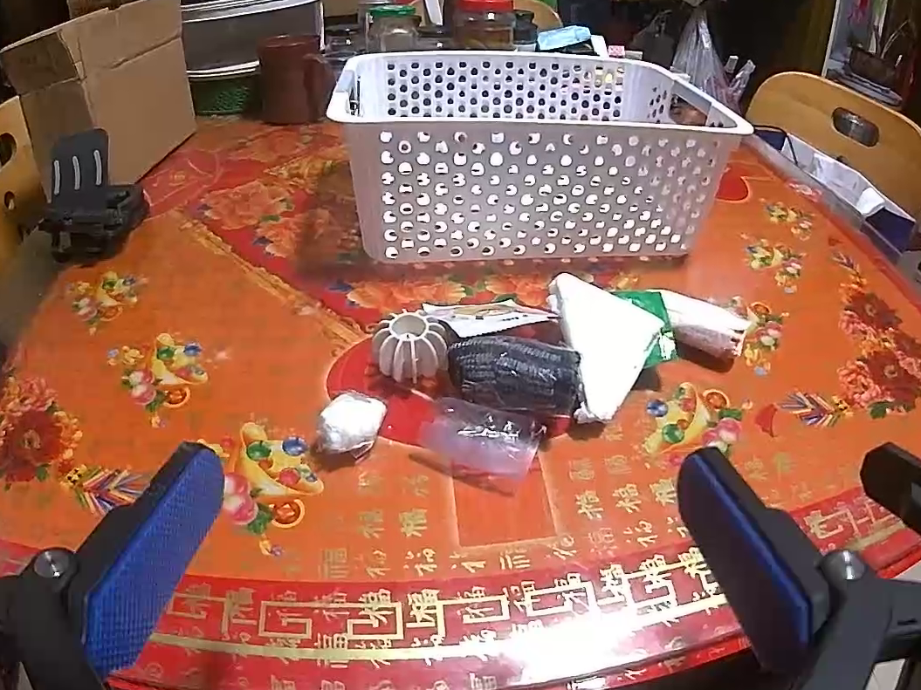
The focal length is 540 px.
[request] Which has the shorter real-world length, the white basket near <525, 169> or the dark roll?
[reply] the dark roll
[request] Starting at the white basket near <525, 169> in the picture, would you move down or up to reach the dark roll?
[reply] down
